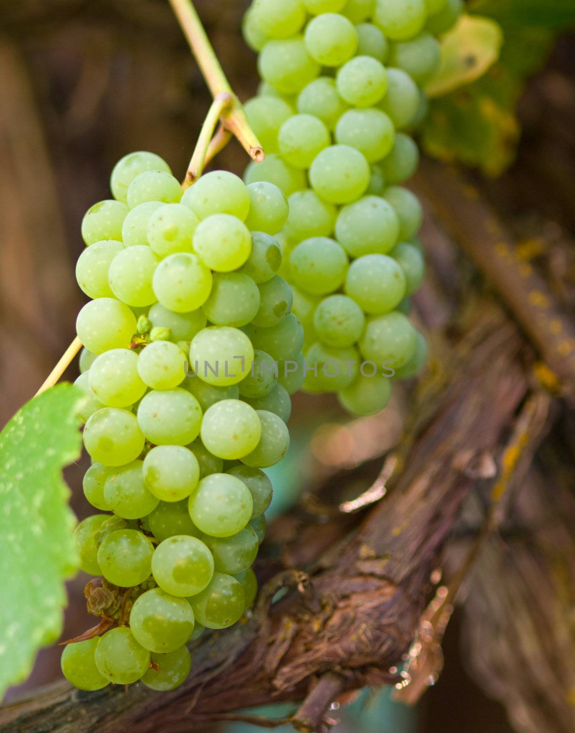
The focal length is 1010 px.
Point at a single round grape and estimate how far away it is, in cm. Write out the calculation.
Location: (218, 196)
Opposite edges: (183, 194), (249, 196)
Apparent size = √((249 − 183)² + (196 − 194)²) = 66 px
True size ≈ 1.6 cm
Depth = focal length × true size ÷ apparent size = 1010 × 1.6 ÷ 66 = 24.5 cm
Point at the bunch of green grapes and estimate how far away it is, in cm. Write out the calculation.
Location: (179, 409)
Opposite edges: (157, 687), (201, 178)
Apparent size = √((201 − 157)² + (687 − 178)²) = 511 px
True size ≈ 12.7 cm
Depth = focal length × true size ÷ apparent size = 1010 × 12.7 ÷ 511 = 25.1 cm
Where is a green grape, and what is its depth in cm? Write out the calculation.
Location: (161, 620)
Opposite edges: (137, 598), (184, 643)
Apparent size = √((184 − 137)² + (643 − 598)²) = 65 px
True size ≈ 1.6 cm
Depth = focal length × true size ÷ apparent size = 1010 × 1.6 ÷ 65 = 24.9 cm
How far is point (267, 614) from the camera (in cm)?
29.8
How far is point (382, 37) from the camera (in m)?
0.322
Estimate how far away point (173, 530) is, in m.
0.254
